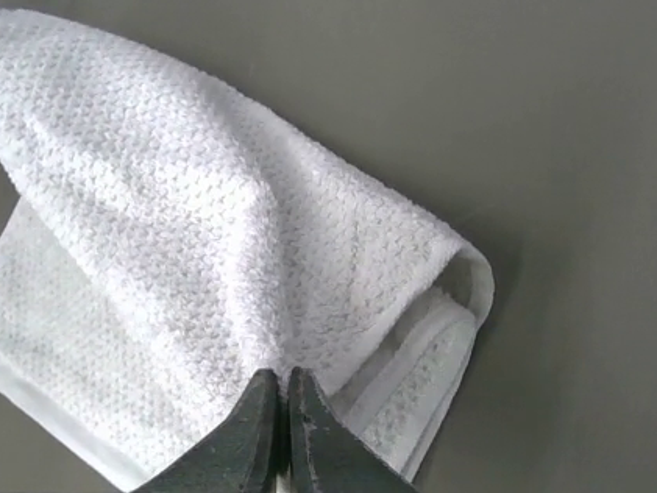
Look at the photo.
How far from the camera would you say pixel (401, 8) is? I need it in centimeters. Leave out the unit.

23.9

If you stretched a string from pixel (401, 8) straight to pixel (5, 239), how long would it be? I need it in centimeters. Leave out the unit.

21.7

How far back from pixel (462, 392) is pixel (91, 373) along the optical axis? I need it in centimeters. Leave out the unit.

6.3

